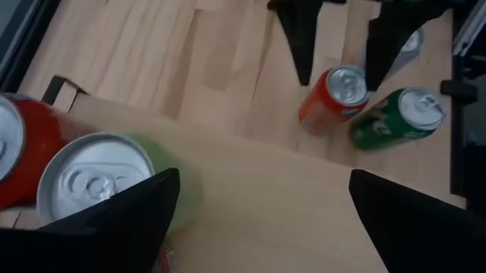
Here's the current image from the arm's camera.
Operator: To correct an aim that landed on the orange-red can at pixel 338,95 when the pale green can at pixel 91,179 was the target, which way in the image should it move, right or left?
Robot: Left
Operator: Looking through the camera, which side of the pale green can at pixel 91,179 does the orange-red can at pixel 338,95 sit on, left or right?
Robot: Right
